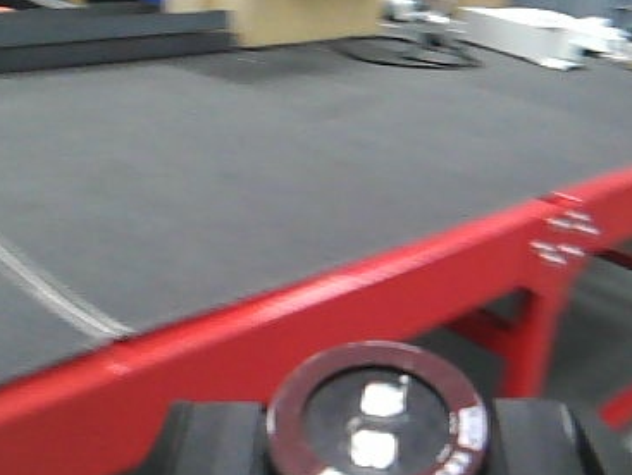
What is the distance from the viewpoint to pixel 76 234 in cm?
80.7

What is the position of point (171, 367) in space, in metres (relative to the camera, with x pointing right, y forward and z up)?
(-0.112, 0.676, -0.102)

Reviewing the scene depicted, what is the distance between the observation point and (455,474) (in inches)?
3.97

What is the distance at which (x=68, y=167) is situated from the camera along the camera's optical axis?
94.9 centimetres

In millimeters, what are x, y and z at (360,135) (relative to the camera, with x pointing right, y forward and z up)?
(57, 1078, 130)

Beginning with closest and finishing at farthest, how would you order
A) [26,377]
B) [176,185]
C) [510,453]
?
[510,453], [26,377], [176,185]

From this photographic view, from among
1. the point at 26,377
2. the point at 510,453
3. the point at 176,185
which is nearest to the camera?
the point at 510,453

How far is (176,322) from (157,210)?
0.662 ft

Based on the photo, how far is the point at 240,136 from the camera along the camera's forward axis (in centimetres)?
104.7

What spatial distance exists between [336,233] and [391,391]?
71.9 centimetres

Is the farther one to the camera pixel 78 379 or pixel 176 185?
pixel 176 185

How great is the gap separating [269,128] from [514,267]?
13.90 inches

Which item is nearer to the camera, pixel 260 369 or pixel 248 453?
pixel 248 453

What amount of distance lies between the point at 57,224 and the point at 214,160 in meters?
0.213

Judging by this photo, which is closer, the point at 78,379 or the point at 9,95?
the point at 78,379

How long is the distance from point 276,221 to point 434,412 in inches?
29.25

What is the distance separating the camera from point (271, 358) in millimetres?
753

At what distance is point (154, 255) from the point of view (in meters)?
0.764

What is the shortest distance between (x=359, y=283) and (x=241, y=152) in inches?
10.57

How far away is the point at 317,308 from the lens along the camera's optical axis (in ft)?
2.554

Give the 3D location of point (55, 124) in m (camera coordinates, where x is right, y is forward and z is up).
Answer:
(-0.311, 1.051, 0.136)

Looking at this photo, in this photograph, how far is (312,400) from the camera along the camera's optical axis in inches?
4.35

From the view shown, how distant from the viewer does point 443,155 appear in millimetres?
1037
